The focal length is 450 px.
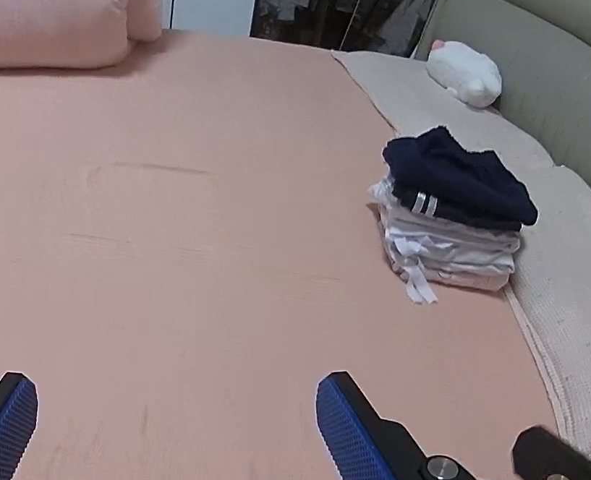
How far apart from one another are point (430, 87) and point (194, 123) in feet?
2.48

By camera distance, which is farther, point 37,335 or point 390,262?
point 390,262

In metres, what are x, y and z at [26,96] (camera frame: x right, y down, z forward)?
(-0.523, -0.303, 0.743)

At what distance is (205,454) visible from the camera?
12.99 inches

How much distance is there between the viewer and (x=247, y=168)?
0.70 m

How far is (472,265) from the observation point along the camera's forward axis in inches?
21.83

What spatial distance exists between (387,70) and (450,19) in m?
0.41

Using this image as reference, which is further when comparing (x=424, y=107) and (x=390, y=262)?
(x=424, y=107)

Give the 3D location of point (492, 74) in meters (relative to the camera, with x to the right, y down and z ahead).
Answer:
(0.586, -0.455, 1.115)

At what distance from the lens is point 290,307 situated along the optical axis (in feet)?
1.62

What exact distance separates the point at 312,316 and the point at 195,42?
104.5cm

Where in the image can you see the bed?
(112, 251)

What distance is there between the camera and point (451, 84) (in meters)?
1.20

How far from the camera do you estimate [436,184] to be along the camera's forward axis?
521mm

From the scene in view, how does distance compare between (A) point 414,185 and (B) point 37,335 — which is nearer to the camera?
(B) point 37,335

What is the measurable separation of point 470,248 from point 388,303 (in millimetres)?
131

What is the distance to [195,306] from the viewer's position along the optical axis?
45.6cm

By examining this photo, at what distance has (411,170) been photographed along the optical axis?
0.53 m
